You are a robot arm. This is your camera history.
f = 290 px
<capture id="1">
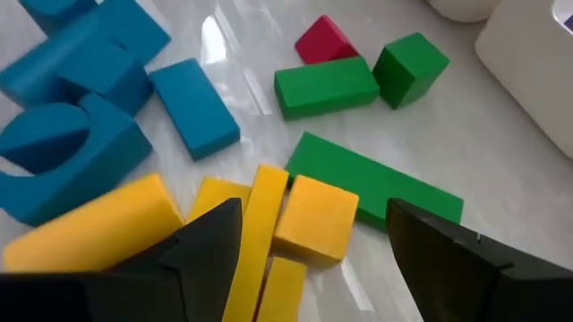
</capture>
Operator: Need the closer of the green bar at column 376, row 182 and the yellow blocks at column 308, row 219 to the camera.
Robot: the yellow blocks
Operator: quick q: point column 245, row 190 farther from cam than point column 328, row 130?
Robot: no
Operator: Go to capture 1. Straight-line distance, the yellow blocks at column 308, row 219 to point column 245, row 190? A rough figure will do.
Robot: 0.04 metres
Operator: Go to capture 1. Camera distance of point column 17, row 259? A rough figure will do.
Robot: 0.11 metres
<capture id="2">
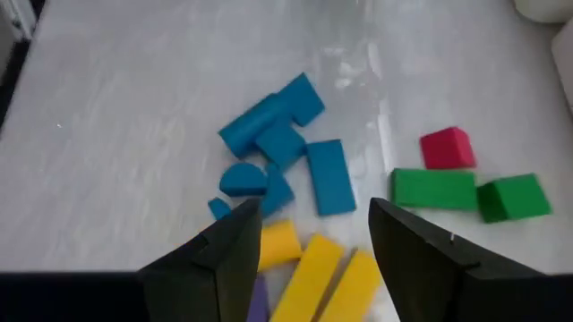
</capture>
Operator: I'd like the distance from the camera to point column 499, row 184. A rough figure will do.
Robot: 0.20 metres
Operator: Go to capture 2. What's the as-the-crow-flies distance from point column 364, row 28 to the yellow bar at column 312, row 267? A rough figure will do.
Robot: 0.24 metres
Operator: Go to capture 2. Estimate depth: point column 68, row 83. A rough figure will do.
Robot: 0.31 metres
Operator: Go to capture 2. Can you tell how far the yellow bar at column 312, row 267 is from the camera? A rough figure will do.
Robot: 0.21 metres
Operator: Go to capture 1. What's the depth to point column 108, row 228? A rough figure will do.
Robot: 0.12 metres
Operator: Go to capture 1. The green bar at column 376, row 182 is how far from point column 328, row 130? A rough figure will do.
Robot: 0.05 metres
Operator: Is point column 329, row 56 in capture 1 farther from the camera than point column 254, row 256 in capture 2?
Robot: yes
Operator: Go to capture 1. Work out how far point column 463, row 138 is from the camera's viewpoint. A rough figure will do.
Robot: 0.18 metres
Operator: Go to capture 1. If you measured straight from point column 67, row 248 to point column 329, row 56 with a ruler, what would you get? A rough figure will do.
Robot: 0.17 metres
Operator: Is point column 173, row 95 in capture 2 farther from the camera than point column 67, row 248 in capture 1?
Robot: yes
